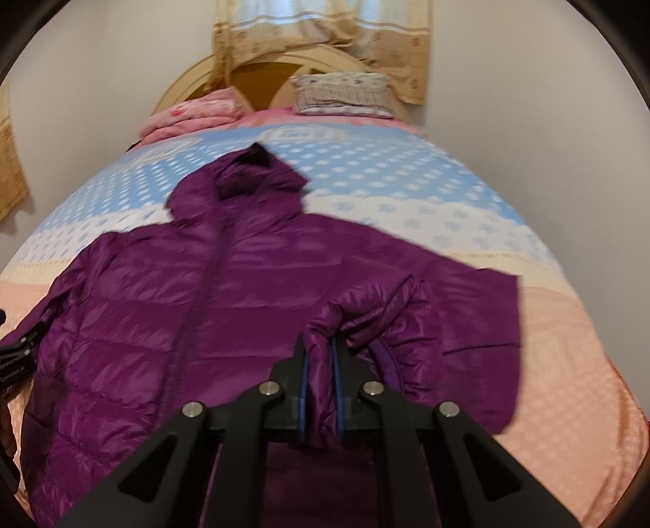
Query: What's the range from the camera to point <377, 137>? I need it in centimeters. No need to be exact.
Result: 78 cm.
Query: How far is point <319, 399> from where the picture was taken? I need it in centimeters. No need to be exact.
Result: 8 cm.
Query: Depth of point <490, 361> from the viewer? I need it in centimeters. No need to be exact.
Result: 15 cm.
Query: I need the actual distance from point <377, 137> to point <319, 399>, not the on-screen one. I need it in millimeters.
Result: 916 mm.
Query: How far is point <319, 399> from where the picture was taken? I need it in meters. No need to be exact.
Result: 0.08 m.
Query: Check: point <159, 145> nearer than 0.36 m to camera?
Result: No.
